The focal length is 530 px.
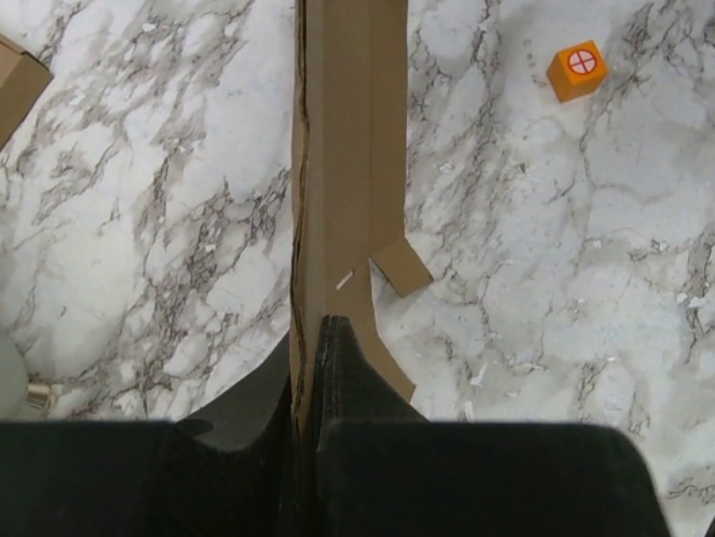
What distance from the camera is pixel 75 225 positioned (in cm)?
42.2

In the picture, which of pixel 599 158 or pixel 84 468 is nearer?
pixel 84 468

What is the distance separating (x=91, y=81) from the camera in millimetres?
443

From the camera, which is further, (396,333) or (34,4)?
(34,4)

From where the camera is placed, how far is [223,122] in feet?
1.401

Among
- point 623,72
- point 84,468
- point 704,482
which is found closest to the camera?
point 84,468

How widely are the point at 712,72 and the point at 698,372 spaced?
227 mm

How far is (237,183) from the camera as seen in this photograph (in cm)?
41.8

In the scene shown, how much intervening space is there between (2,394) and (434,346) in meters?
0.285

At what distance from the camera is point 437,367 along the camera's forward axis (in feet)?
1.256

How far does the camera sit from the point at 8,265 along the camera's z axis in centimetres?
42.1

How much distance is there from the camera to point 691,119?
39.8 centimetres

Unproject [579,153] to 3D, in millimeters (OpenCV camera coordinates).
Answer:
(167, -87, 401)

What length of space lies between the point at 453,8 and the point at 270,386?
41.8cm

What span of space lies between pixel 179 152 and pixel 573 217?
0.312 metres

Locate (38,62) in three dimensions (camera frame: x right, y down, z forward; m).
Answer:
(-0.267, -0.172, 0.432)

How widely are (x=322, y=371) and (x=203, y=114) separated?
37.8cm

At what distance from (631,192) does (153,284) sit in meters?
0.369

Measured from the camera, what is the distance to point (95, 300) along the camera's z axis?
1.347 feet

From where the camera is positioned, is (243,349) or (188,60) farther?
(188,60)

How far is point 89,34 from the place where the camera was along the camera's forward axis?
451 millimetres

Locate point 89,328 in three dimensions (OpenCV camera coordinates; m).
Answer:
(-0.209, 0.046, 0.407)

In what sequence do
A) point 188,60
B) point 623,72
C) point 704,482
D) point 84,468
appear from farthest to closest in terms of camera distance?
point 188,60 > point 623,72 > point 704,482 > point 84,468
